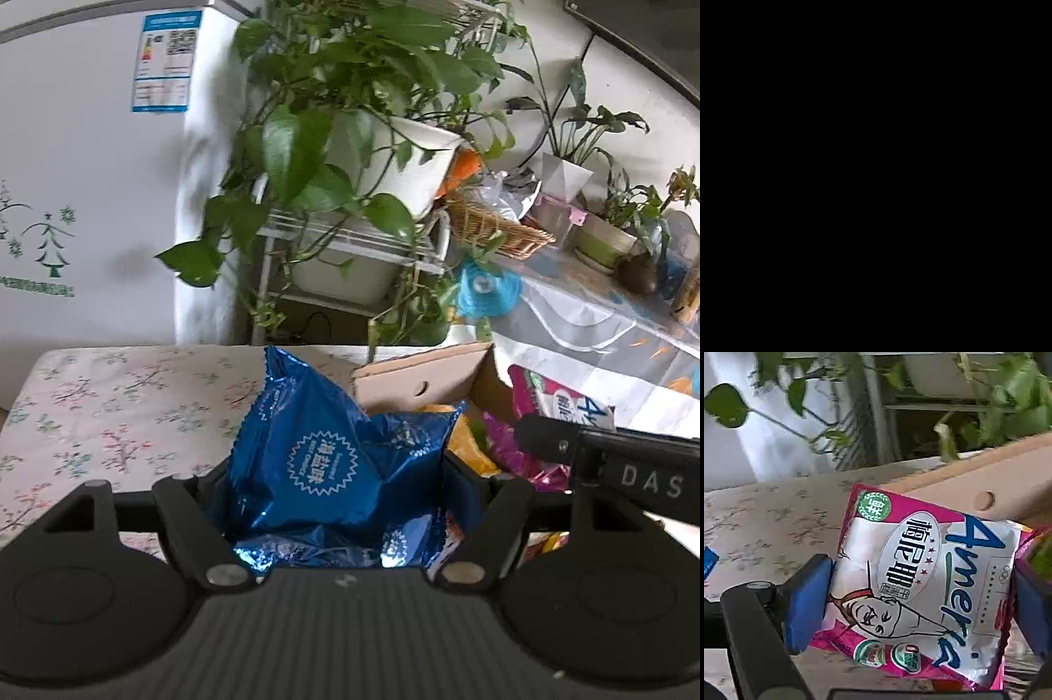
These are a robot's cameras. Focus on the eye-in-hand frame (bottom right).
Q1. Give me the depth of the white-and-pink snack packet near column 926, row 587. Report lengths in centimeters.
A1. 12.8 centimeters

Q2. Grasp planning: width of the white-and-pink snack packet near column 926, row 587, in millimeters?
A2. 52 millimeters

